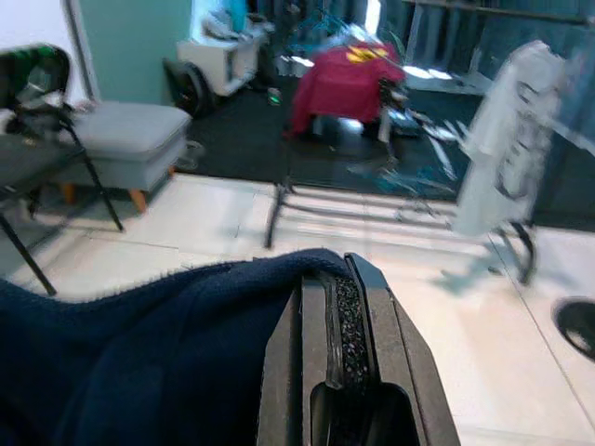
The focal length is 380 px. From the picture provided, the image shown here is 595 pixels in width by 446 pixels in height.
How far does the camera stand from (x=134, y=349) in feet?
0.364

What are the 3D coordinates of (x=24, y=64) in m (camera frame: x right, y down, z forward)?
(-0.740, -0.418, 1.022)

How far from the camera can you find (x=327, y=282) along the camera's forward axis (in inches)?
3.43

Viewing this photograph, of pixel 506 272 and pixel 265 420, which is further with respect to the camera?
pixel 506 272

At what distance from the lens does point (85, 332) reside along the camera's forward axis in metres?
0.116

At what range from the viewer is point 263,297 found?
10.1 centimetres

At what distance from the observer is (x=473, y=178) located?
4.127ft

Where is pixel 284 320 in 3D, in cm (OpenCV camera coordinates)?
(-0.3, 2.1, 7.8)

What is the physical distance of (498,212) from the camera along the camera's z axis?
1.273 metres

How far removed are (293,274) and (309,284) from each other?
11 millimetres

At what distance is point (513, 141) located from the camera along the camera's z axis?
1177 millimetres

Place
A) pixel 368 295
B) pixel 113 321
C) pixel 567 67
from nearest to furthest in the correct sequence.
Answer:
pixel 368 295 → pixel 113 321 → pixel 567 67

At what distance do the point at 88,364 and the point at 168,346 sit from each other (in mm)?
30

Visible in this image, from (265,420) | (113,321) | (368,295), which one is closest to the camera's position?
(265,420)

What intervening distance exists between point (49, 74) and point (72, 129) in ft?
0.736

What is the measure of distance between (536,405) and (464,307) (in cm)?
34.0

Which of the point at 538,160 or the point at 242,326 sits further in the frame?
the point at 538,160

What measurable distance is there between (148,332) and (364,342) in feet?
0.224

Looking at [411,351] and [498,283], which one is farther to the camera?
[498,283]

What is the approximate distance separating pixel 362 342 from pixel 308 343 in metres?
0.010

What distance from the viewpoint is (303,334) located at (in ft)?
0.238

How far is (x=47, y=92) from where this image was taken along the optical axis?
44.23 inches

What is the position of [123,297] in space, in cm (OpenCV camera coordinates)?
(-5.5, 2.5, 11.8)
